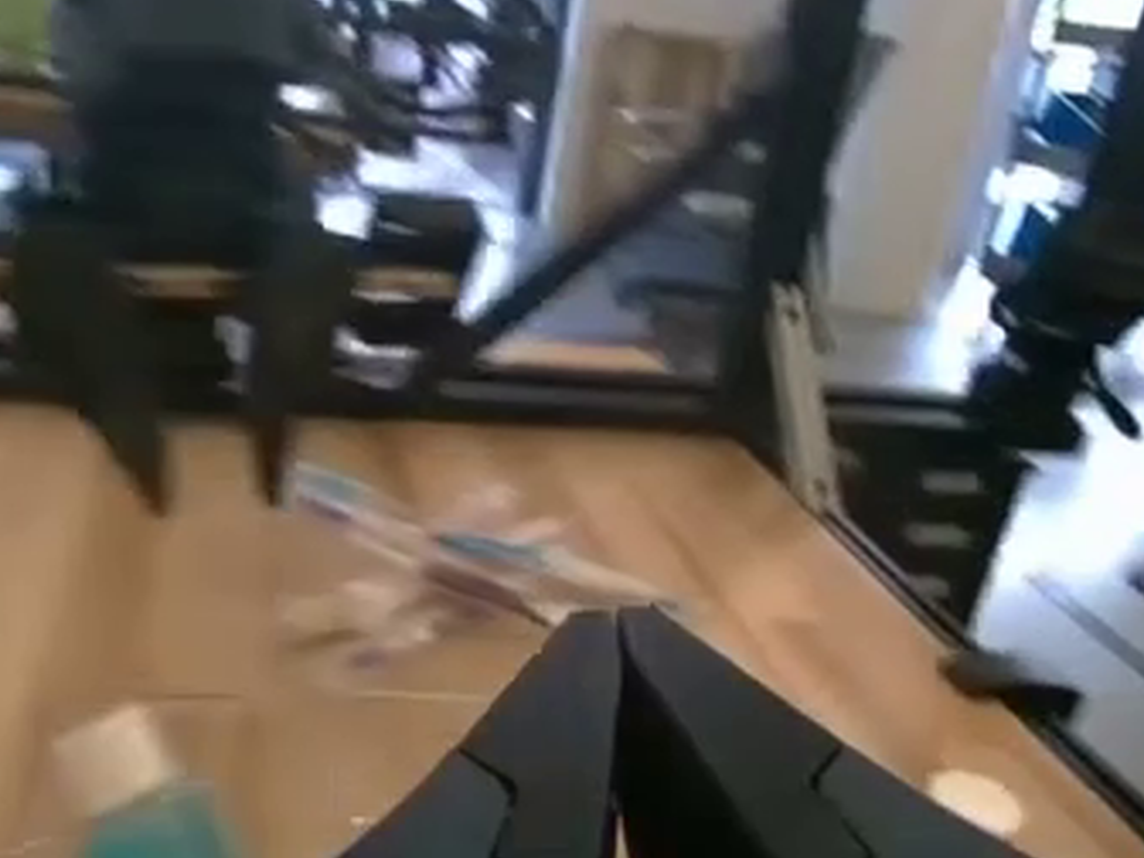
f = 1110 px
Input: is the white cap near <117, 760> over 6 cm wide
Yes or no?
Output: no
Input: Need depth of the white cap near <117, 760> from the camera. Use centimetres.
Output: 37.0
